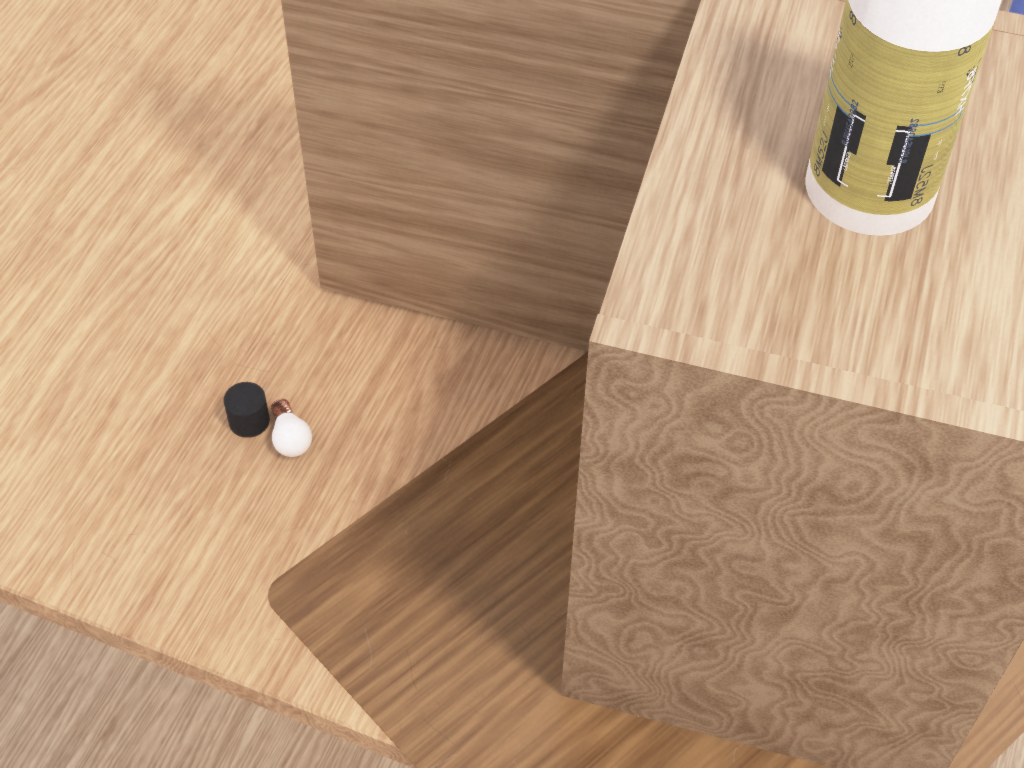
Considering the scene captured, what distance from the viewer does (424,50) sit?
1017 millimetres

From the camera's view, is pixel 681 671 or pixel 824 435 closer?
pixel 824 435

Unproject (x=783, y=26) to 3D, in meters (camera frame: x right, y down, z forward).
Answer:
(0.148, -0.195, 0.873)

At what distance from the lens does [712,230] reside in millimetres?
785

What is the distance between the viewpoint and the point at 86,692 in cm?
206.7

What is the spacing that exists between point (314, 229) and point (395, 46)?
213 mm

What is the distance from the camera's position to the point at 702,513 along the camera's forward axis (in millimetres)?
833

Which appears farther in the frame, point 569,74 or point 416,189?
point 416,189

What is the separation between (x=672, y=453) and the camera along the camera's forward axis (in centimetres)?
79.7

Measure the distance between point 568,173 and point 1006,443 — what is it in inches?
16.94

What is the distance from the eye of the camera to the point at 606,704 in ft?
3.431

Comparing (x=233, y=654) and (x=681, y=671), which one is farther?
(x=233, y=654)

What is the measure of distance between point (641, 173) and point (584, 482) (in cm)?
28.5

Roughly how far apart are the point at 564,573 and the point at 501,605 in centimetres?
5.0

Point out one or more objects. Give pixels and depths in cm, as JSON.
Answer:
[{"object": "cap", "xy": [246, 409], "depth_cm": 115.4}]

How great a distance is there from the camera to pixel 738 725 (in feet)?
3.334

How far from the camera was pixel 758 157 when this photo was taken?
2.672ft

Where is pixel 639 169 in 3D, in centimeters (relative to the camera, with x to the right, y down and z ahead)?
(8.3, -14.0, 104.6)
